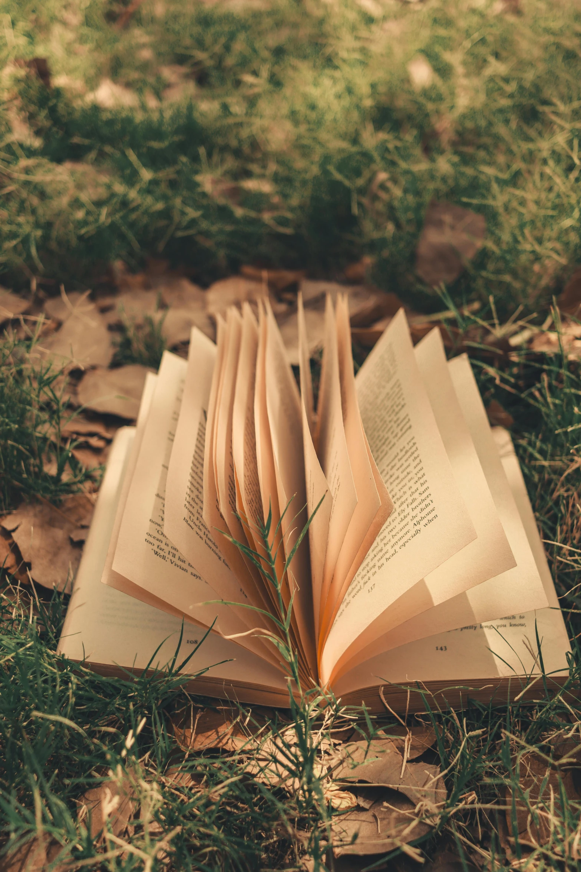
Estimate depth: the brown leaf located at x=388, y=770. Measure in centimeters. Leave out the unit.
29.0
